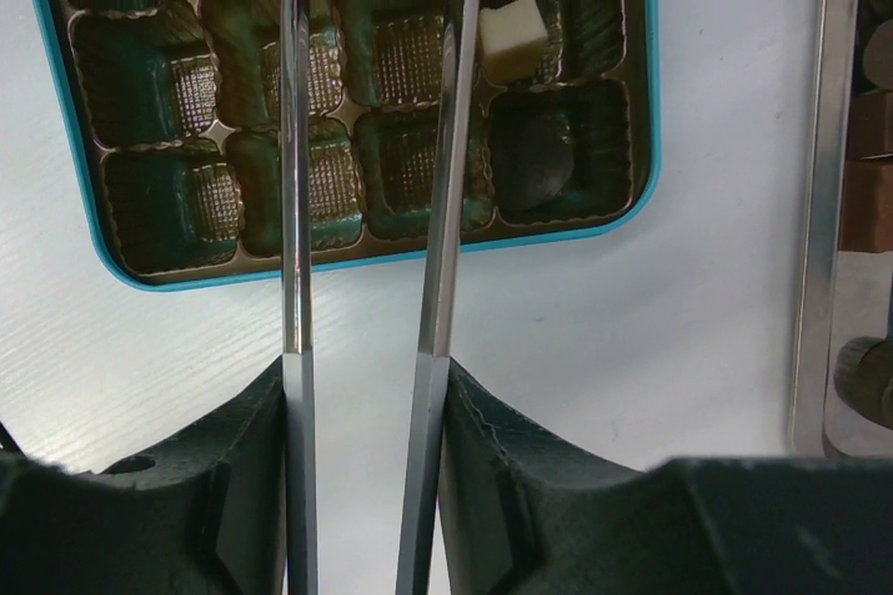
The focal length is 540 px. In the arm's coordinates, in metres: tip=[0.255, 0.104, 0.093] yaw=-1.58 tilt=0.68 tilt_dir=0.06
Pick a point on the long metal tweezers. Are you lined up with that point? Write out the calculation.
Long metal tweezers: at (460, 65)
Going straight down, the gripper lands at: (378, 297)
Gap right in the picture ≈ 0.021 m
Gap up in the picture ≈ 0.071 m
Picture right, in the arm's axes = (cos(yaw), sin(yaw)) = (cos(-1.58), sin(-1.58)) = (-0.009, -1.000)
Picture up, in the arm's axes = (-sin(yaw), cos(yaw)) = (1.000, -0.009)
Move = gap right × picture right + gap up × picture up = 0.021 × (-0.009, -1.000) + 0.071 × (1.000, -0.009) = (0.071, -0.022) m
Goal = tip + move = (0.255, 0.104) + (0.071, -0.022) = (0.326, 0.082) m
Length of the move = √(0.071² + (-0.022)²) = 0.074 m
Lined up (within 0.02 m)? 0.074 ≥ 0.02, so no
